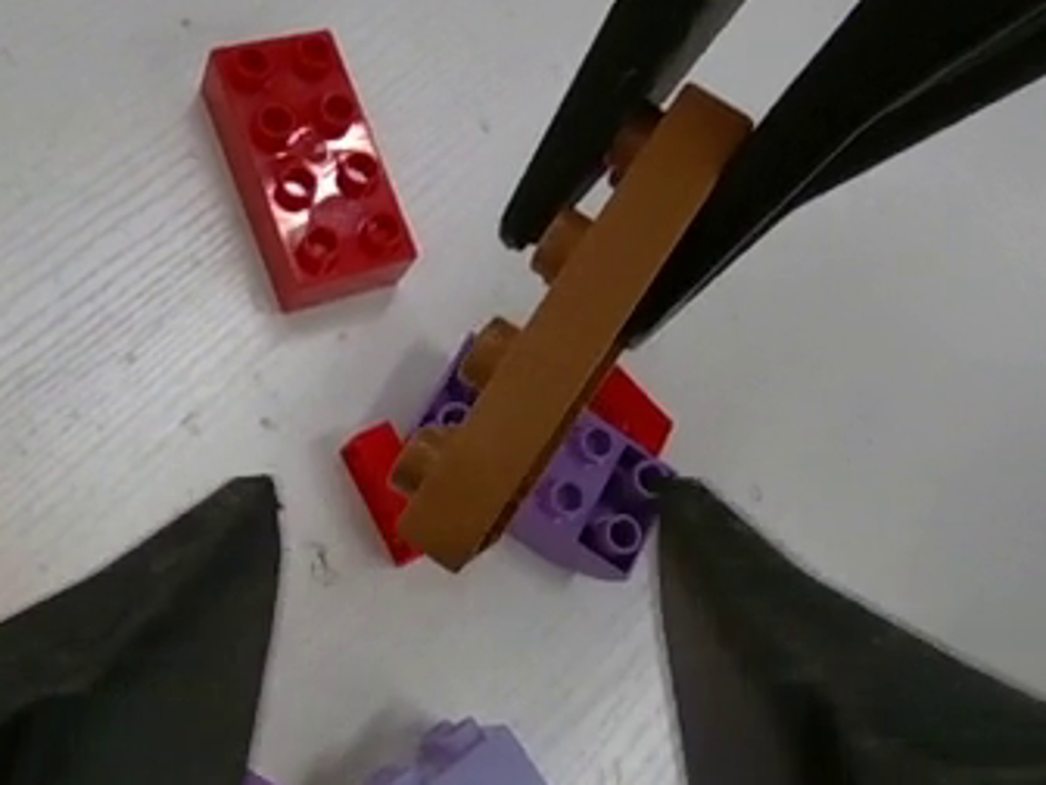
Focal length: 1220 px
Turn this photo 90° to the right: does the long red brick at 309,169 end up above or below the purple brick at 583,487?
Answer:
Above.
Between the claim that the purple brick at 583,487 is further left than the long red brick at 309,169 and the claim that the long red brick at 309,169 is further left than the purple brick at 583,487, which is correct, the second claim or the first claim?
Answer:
The second claim.
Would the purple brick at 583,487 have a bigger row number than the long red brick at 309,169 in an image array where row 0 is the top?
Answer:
Yes.
